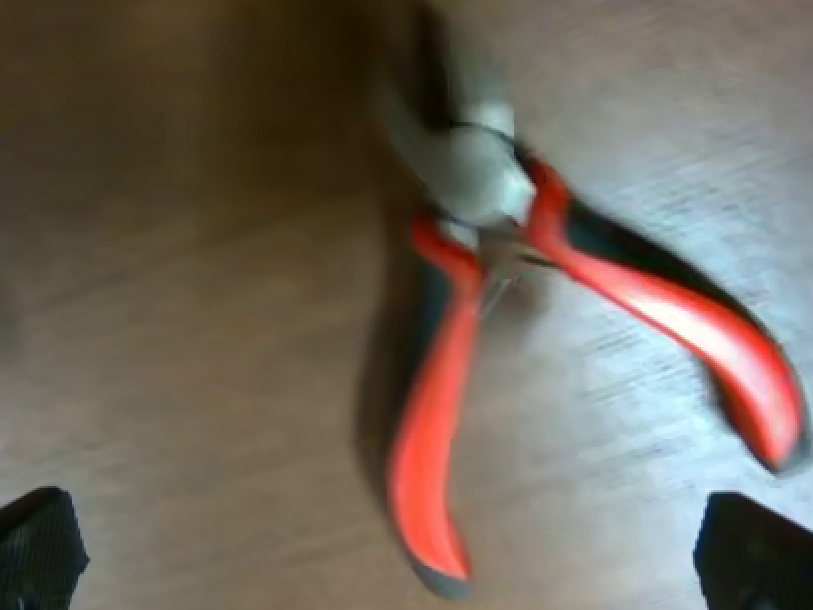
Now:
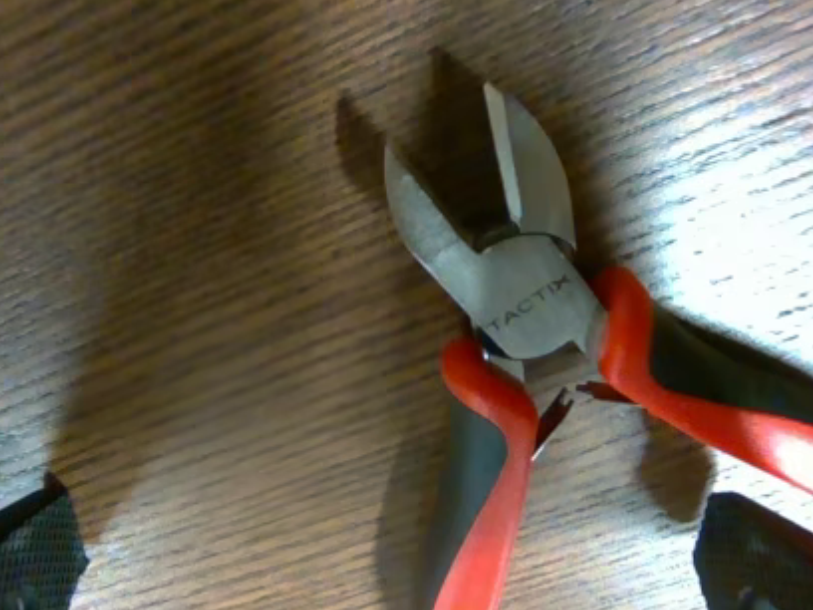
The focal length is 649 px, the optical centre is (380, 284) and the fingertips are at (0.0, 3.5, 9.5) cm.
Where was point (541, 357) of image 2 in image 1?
[484, 225]
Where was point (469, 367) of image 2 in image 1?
[428, 233]
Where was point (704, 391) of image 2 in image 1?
[607, 255]
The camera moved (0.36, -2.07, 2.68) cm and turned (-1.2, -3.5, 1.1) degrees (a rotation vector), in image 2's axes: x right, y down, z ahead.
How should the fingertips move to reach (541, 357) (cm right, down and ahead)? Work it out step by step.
Same point in image 1: (484, 225)
Lens distortion: small
Corrected for the turn = (484, 225) rotated by (1.2, 3.5, -1.1) degrees = (524, 208)
Shift in y = 208 - 357 = -149 px
Pixels from centre = 208 - 284 = -76 px
Depth = (focal length * move down - pixels from centre * move ahead) / shift = (649 * (-2.07) - (-76) * 2.68) / (-149) = (-1343.43 - (-203.68)) / (-149) = -1139.75 / (-149) = 7.6 cm
Right of the camera = (x - centre x) * depth / focal length = (541 - 380) * 7.6 / 649 = 1.9 cm
Down from the camera = (y - centre y) * depth / focal length = (357 - 284) * 7.6 / 649 = 0.9 cm
Offset = (right, down, depth) - fingertips = (1.9, 0.9, 7.6) - (0.0, 3.5, 9.5) = (1.9, -2.6, -1.9) cm
Would the fingertips close on that exact spot? no
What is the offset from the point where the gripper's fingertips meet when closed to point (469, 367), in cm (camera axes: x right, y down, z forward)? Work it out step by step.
Same point in image 1: (428, 233)
Lens distortion: small
Corrected for the turn = (428, 233) rotated by (1.2, 3.5, -1.1) degrees = (467, 218)
Shift in y = 218 - 367 = -149 px
Pixels from centre = 218 - 284 = -66 px
Depth = (focal length * move down - pixels from centre * move ahead) / shift = (649 * (-2.07) - (-66) * 2.68) / (-149) = (-1343.43 - (-176.88)) / (-149) = -1166.55 / (-149) = 7.8 cm
Right of the camera = (x - centre x) * depth / focal length = (469 - 380) * 7.8 / 649 = 1.1 cm
Down from the camera = (y - centre y) * depth / focal length = (367 - 284) * 7.8 / 649 = 1.0 cm
Offset = (right, down, depth) - fingertips = (1.1, 1.0, 7.8) - (0.0, 3.5, 9.5) = (1.1, -2.5, -1.7) cm
Would the fingertips close on that exact spot? no
